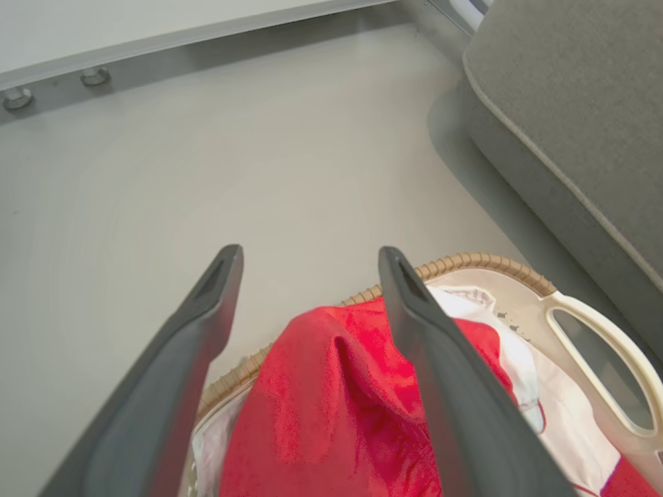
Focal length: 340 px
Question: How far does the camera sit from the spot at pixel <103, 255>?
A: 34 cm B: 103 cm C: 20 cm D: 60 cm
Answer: A

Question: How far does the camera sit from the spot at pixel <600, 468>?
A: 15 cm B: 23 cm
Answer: B

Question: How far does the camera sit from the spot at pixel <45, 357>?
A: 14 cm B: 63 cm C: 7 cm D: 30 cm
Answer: D

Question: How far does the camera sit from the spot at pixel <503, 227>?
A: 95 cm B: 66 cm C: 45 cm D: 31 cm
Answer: C

